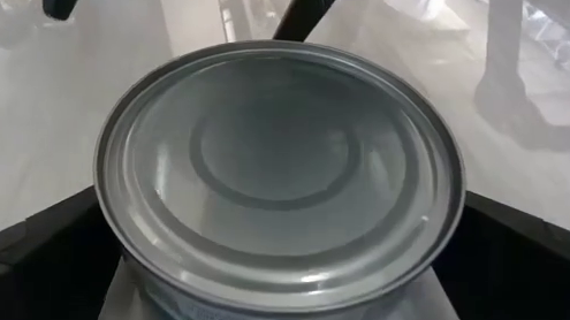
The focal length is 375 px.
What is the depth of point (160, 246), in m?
0.07
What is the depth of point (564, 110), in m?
0.17
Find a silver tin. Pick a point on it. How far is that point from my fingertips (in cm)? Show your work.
Where the fingertips would meet: at (273, 190), depth ≈ 11.0 cm
Silver tin: at (280, 172), depth ≈ 8.6 cm
Ahead = object depth - fingertip depth = 8.6 - 11.0 = -2.4 cm
Right of the fingertips ≈ 0.0 cm
Down from the fingertips ≈ -0.8 cm
Straight-line distance = √(ahead² + right² + down²) = √((-2.4)² + 0.0² + (-0.8)²) = 2.5 cm
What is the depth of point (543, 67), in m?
0.19
